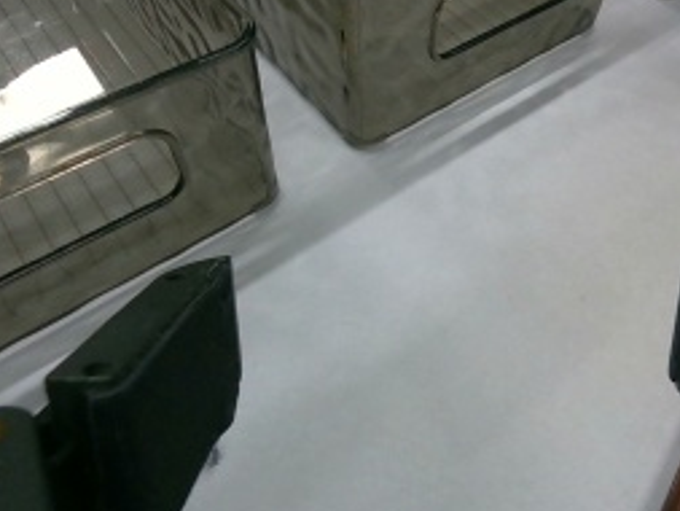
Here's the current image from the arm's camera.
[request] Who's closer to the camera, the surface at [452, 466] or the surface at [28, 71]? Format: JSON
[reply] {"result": "surface at [452, 466]"}
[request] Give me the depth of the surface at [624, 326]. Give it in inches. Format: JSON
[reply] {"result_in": 7.7}
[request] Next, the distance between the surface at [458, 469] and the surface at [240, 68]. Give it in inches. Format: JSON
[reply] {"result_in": 5.3}
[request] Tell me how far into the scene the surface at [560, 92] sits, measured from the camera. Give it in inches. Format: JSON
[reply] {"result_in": 10.2}
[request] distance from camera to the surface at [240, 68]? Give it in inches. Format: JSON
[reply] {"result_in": 6.8}
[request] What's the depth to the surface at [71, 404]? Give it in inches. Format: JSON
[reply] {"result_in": 2.7}
